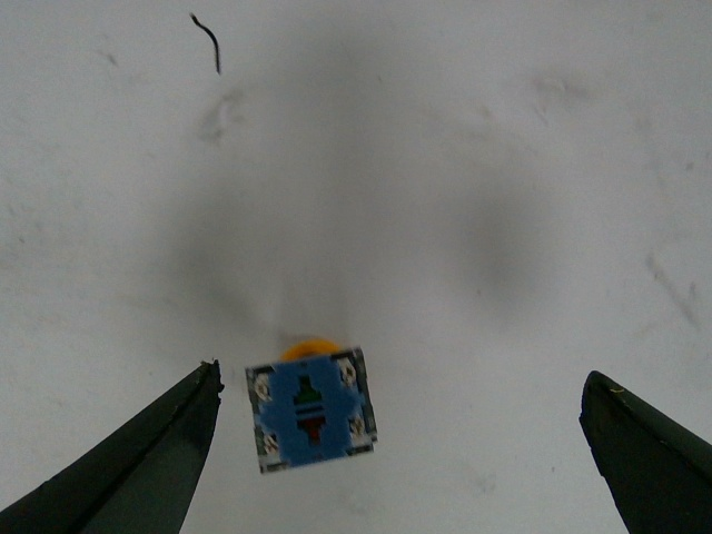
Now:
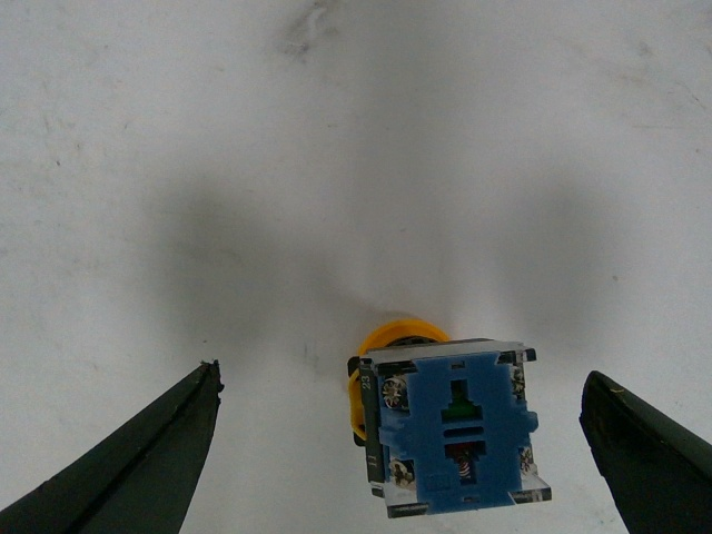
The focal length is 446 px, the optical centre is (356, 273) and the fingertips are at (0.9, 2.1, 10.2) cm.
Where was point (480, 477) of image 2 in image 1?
[322, 440]
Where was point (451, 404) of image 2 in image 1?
[299, 392]
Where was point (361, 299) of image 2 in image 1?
[275, 328]
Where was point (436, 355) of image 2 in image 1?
[292, 360]
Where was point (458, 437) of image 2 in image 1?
[306, 414]
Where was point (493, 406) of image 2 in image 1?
[328, 391]
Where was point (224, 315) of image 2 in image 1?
[165, 350]
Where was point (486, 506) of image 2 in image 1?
[327, 459]
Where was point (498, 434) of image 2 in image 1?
[333, 410]
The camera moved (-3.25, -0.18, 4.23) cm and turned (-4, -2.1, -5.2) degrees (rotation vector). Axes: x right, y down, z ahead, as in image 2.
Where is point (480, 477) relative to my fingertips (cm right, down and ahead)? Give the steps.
Same point in image 1: (322, 440)
Lens distortion: small
With the camera's turn undone = (322, 440) rotated by (4, 2.1, 5.2) degrees = (326, 402)
Shift in x = 326 − 480 = -154 px
Pixels from centre = 326 − 356 = -30 px
Depth = (focal length × move right − pixels from centre × move ahead) ÷ shift = (446 × (-3.25) − (-30) × 4.23) ÷ (-154) = (-1449.5 − (-126.9)) ÷ (-154) = -1322.6 ÷ (-154) = 8.6 cm
Right of the camera = (x − centre x) × depth ÷ focal length = (480 − 356) × 8.6 ÷ 446 = 2.4 cm
Down from the camera = (y − centre y) × depth ÷ focal length = (477 − 273) × 8.6 ÷ 446 = 3.9 cm
From the fingertips = (right, down, depth) − fingertips = (2.4, 3.9, 8.6) − (0.9, 2.1, 10.2) = (1.5, 1.8, -1.6) cm
Is that point where the fingertips would close? yes
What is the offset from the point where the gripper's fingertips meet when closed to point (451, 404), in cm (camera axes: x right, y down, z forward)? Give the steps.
Same point in image 1: (299, 392)
Lens distortion: small
With the camera's turn undone = (299, 392) rotated by (4, 2.1, 5.2) degrees = (307, 354)
Shift in x = 307 − 451 = -144 px
Pixels from centre = 307 − 356 = -49 px
Depth = (focal length × move right − pixels from centre × move ahead) ÷ shift = (446 × (-3.25) − (-49) × 4.23) ÷ (-144) = (-1449.5 − (-207.27)) ÷ (-144) = -1242.23 ÷ (-144) = 8.6 cm
Right of the camera = (x − centre x) × depth ÷ focal length = (451 − 356) × 8.6 ÷ 446 = 1.8 cm
Down from the camera = (y − centre y) × depth ÷ focal length = (404 − 273) × 8.6 ÷ 446 = 2.5 cm
From the fingertips = (right, down, depth) − fingertips = (1.8, 2.5, 8.6) − (0.9, 2.1, 10.2) = (0.9, 0.4, -1.6) cm
Is that point where the fingertips would close? yes
